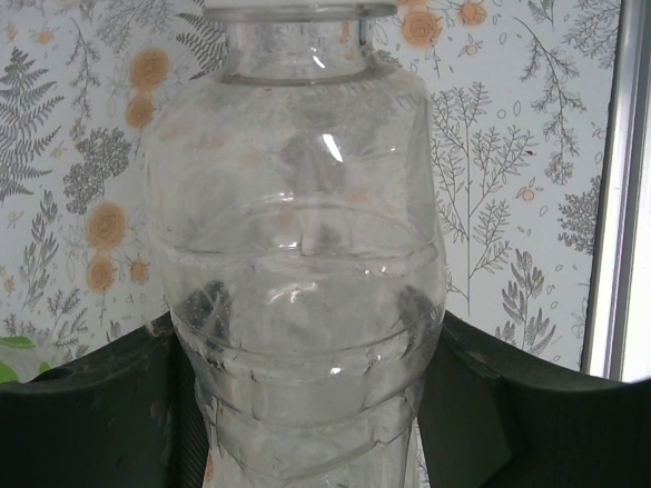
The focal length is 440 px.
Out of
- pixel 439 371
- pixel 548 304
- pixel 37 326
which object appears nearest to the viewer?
pixel 439 371

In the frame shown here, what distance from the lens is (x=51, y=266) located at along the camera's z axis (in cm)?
37.9

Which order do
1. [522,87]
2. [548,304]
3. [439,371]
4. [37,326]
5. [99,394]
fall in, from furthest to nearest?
[37,326]
[522,87]
[548,304]
[439,371]
[99,394]

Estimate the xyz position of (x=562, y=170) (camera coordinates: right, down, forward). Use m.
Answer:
(0.164, -0.051, 0.305)

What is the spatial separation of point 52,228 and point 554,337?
1.365 ft

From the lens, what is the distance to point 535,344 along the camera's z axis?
294 mm

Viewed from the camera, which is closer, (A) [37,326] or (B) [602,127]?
(B) [602,127]

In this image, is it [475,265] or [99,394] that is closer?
[99,394]

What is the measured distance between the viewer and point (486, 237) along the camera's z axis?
0.309 m

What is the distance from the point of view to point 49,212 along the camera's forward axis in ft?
1.269

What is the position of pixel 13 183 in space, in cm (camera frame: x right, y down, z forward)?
(-29.6, -5.7, 39.9)

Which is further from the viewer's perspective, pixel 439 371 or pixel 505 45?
pixel 505 45

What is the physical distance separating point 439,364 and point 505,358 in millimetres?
22

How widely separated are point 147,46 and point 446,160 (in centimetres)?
28.7

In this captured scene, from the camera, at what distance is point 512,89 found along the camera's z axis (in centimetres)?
31.8

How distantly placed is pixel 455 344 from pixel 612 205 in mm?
264

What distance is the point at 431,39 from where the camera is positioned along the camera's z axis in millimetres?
335

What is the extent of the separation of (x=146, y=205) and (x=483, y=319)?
0.927ft

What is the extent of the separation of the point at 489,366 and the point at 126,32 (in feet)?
1.447

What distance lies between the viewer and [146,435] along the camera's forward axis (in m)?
0.080

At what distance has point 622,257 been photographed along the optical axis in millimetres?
291

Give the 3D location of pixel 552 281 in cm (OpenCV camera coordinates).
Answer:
(15.2, 2.5, 29.7)

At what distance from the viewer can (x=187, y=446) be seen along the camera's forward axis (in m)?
0.105
